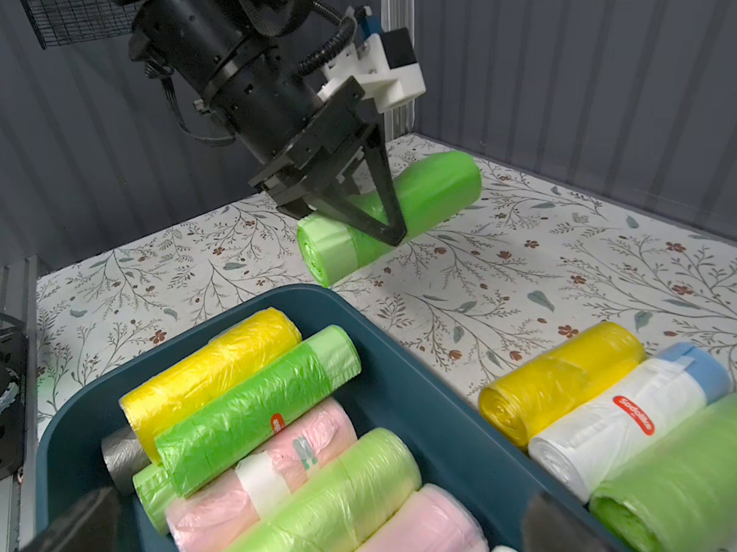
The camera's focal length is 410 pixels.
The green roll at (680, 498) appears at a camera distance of 23 centimeters.
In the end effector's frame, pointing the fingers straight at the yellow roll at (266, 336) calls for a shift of 5 centimeters to the left and 9 centimeters down.
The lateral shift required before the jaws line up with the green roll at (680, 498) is 20 centimeters to the right.
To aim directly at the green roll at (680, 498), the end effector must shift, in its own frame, down.
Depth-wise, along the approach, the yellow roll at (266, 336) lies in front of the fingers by 20 centimeters.
